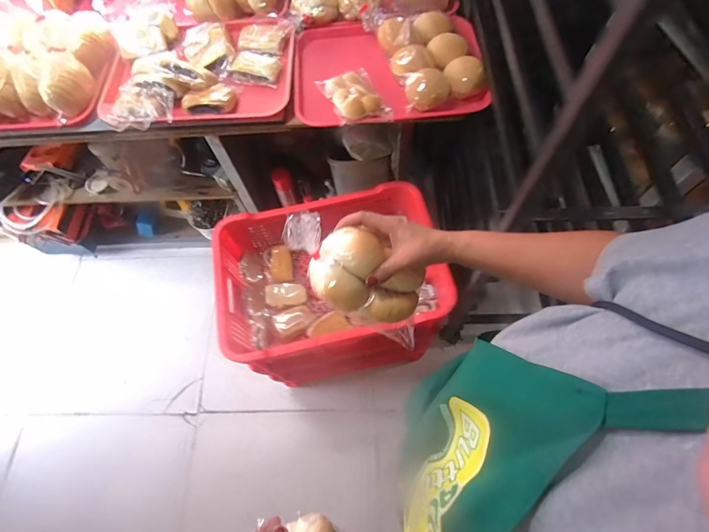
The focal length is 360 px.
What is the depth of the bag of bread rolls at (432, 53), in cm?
80.2
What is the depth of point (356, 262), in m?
0.424
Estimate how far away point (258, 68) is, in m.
0.796
